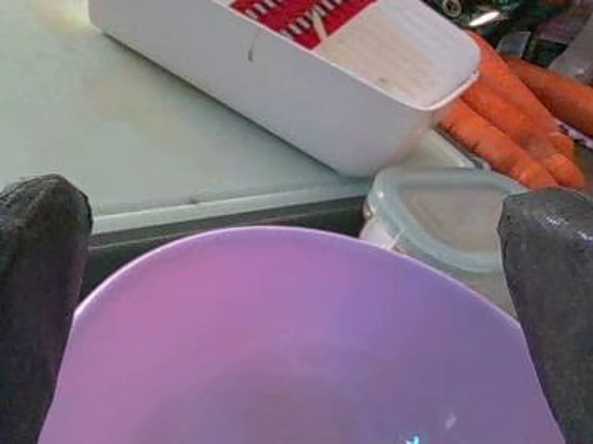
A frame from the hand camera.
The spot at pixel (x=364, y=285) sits 7.3 inches from the camera.
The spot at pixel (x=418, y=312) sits 7.4 inches from the camera.
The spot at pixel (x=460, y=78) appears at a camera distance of 12.2 inches.
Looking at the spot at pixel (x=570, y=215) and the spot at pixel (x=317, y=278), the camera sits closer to the spot at pixel (x=570, y=215).
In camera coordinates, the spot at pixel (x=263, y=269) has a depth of 6.9 inches.
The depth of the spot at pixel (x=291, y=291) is 7.2 inches.
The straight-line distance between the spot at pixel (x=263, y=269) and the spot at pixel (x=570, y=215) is 4.0 inches.
